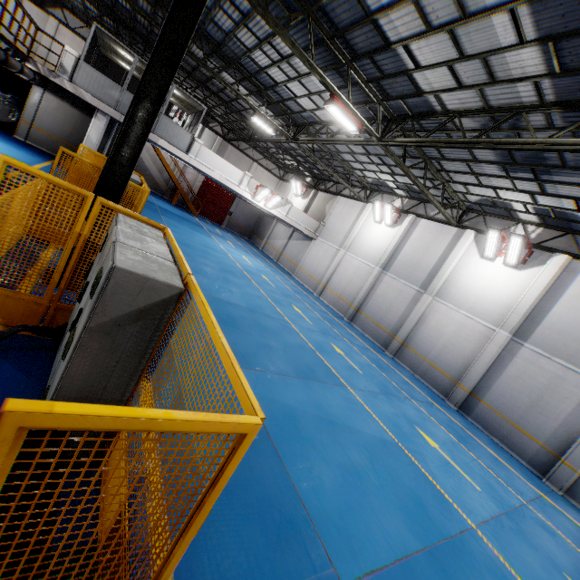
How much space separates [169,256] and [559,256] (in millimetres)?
15393

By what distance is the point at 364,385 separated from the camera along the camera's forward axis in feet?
32.2

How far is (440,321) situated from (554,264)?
514 cm

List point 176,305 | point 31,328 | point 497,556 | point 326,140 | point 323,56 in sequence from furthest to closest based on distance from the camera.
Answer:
point 326,140 → point 323,56 → point 497,556 → point 31,328 → point 176,305

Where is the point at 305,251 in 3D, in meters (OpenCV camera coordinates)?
(1.41, -3.43, 25.83)

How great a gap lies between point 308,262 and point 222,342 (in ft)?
76.6

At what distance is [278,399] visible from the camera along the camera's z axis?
6.18 meters

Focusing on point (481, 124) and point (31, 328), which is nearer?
point (31, 328)

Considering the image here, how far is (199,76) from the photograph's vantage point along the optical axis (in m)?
19.5

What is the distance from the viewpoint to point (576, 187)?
9664mm

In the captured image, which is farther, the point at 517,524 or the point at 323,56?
the point at 323,56

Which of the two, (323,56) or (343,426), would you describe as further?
(323,56)

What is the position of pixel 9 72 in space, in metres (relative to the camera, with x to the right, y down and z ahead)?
(-20.69, -16.08, 21.39)

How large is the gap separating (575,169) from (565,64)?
3994 millimetres

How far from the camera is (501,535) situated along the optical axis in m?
5.94

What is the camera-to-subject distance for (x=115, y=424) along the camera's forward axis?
1.05 m

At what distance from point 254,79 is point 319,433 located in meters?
17.1

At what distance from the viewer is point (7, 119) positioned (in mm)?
17719

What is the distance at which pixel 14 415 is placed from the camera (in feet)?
2.88

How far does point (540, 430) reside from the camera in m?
11.0

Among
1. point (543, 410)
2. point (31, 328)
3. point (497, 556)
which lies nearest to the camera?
point (31, 328)

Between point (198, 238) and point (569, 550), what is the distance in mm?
19477

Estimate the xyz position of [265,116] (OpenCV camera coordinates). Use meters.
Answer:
(-1.36, -9.82, 16.41)
